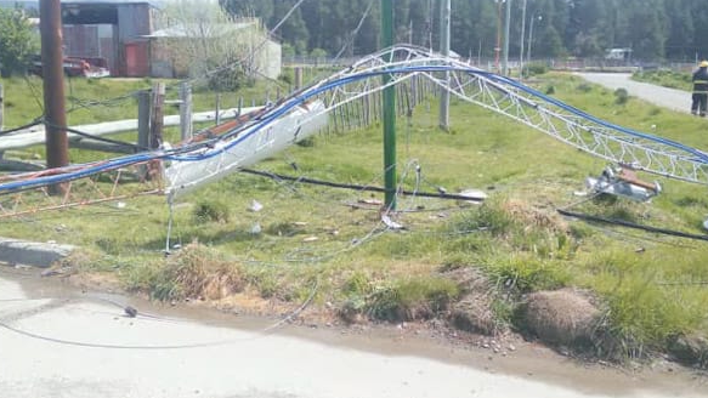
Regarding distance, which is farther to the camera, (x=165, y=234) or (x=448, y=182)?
(x=448, y=182)

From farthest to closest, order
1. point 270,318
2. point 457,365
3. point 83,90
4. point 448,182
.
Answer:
point 83,90 → point 448,182 → point 270,318 → point 457,365

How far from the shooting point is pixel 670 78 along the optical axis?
58.0 m

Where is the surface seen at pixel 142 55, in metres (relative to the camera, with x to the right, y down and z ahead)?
(-17.21, -11.72, 63.30)

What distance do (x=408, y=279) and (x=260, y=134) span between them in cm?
268

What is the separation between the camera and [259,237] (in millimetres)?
8646

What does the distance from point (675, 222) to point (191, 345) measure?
6.09m

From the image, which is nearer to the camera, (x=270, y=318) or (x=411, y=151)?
(x=270, y=318)

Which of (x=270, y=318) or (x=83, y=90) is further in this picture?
(x=83, y=90)

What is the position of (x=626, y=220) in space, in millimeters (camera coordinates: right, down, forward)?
(3162, 247, 8979)

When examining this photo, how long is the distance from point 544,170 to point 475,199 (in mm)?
3764

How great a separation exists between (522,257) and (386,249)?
1.72 m

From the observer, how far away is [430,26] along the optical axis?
1554 cm

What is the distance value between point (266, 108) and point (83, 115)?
15.9m

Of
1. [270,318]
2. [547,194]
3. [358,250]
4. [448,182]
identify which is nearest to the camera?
[270,318]

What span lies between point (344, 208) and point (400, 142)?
8.01m

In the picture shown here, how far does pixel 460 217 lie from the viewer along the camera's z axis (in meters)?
8.22

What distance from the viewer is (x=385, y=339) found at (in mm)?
5787

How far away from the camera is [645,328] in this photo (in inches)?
213

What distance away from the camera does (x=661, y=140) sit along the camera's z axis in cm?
877

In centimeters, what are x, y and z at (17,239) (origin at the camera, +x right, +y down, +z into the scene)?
(-358, 43, 825)

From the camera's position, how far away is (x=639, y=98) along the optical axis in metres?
32.8

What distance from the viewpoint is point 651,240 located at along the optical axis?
8.09 metres
